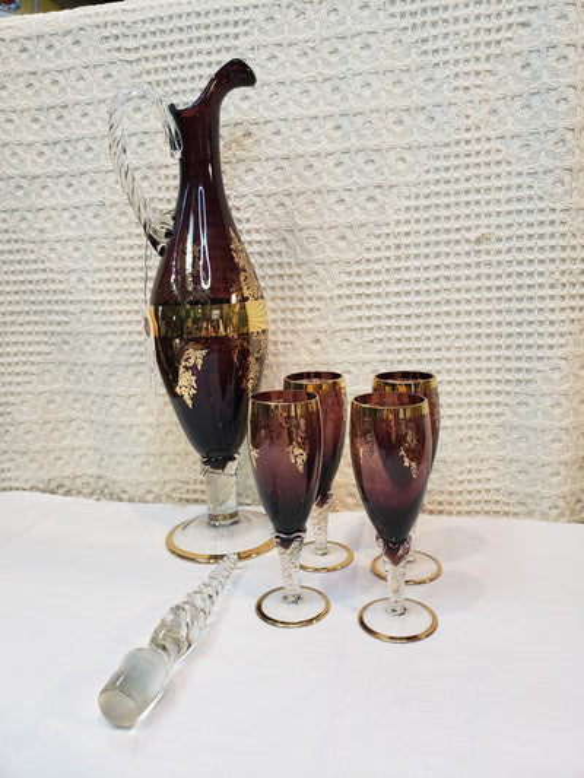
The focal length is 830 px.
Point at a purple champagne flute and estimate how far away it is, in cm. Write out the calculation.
Pixel: (393, 499)
Opposite edges: (387, 391), (399, 640)
Apparent size = √((399 − 387)² + (640 − 391)²) = 249 px
Actual size ≈ 13.4 cm
Depth = focal length × actual size ÷ apparent size = 830 × 13.4 ÷ 249 = 44.7 cm
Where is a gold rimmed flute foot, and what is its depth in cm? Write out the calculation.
Pixel: (397, 624)
Opposite edges: (358, 618), (437, 624)
Apparent size = √((437 − 358)² + (624 − 618)²) = 79 px
Actual size ≈ 4.4 cm
Depth = focal length × actual size ÷ apparent size = 830 × 4.4 ÷ 79 = 46.2 cm
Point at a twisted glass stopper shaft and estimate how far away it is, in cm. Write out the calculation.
Pixel: (162, 650)
Opposite edges: (108, 720), (235, 555)
Apparent size = √((235 − 108)² + (720 − 555)²) = 208 px
Actual size ≈ 10.4 cm
Depth = focal length × actual size ÷ apparent size = 830 × 10.4 ÷ 208 = 41.5 cm
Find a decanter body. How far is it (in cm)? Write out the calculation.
Pixel: (202, 297)
Opposite edges: (184, 108), (224, 551)
Apparent size = √((224 − 184)² + (551 − 108)²) = 445 px
Actual size ≈ 29.5 cm
Depth = focal length × actual size ÷ apparent size = 830 × 29.5 ÷ 445 = 55.0 cm
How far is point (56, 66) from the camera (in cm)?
62.5
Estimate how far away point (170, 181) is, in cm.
62.5
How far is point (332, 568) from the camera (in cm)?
53.1
